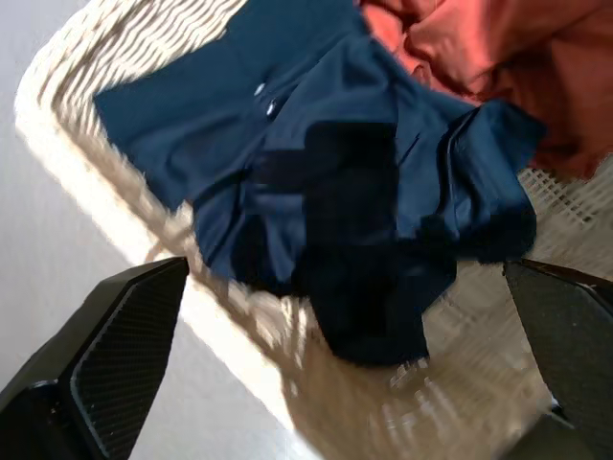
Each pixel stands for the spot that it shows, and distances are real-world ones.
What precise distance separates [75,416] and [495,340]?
0.839 ft

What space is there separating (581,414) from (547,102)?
0.197 m

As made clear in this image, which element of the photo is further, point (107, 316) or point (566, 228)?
point (566, 228)

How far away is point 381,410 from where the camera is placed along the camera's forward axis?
9.55 inches

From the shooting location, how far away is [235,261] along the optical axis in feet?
0.812

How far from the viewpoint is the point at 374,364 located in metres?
0.259

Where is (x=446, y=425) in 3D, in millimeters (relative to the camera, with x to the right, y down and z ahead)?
(86, 117, 225)

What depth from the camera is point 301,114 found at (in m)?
0.245

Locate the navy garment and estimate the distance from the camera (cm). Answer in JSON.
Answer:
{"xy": [316, 181], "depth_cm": 24.4}

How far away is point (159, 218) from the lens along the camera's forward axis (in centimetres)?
23.1

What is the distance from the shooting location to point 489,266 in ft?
0.864

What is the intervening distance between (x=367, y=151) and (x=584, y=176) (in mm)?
141

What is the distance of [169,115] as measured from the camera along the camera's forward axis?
0.816 ft

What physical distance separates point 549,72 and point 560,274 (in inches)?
6.83

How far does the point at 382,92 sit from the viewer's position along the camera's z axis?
23.9 centimetres

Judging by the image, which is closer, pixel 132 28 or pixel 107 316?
pixel 107 316

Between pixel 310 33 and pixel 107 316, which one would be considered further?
pixel 310 33

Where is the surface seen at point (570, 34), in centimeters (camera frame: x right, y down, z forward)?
(13.8, -10.3, 19.3)
